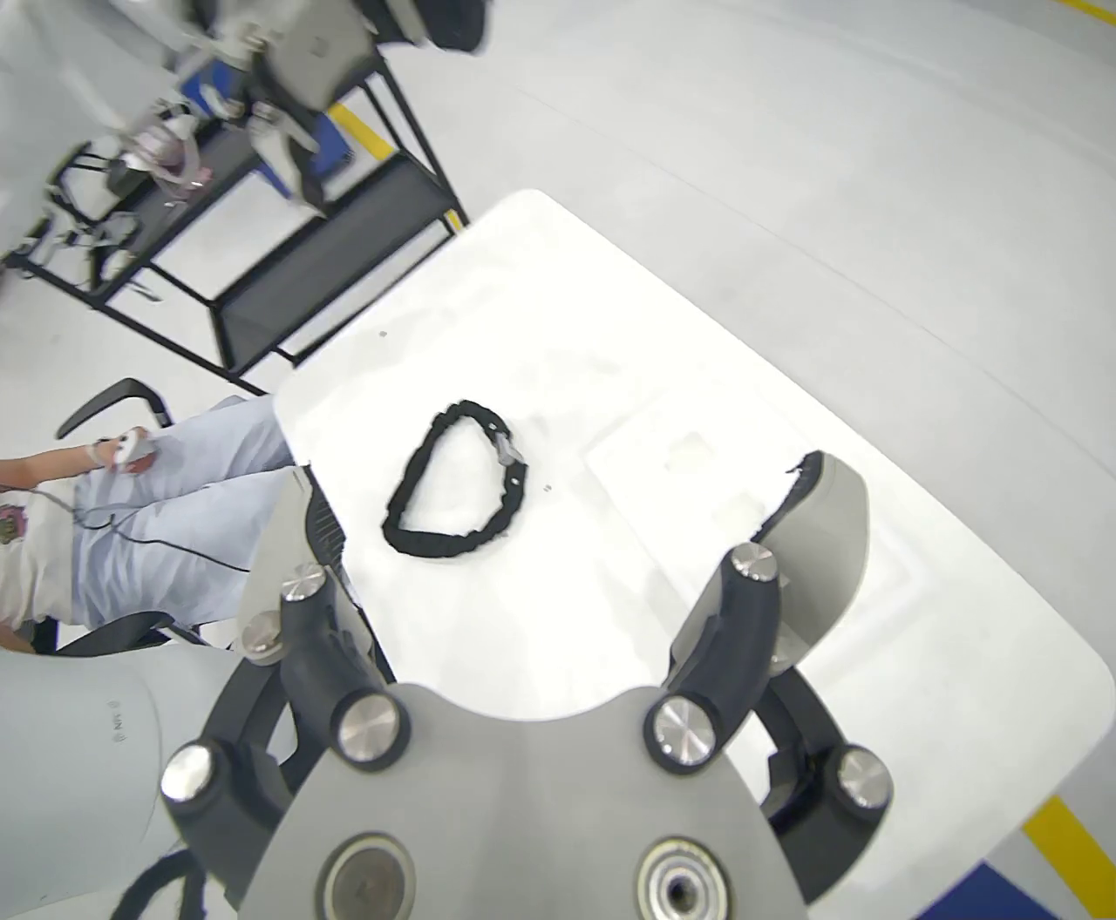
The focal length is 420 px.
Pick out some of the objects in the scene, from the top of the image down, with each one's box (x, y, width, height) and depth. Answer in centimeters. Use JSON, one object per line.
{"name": "black office chair", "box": [28, 378, 178, 279], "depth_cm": 63.9}
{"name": "black chain lock", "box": [382, 400, 145, 158], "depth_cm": 53.6}

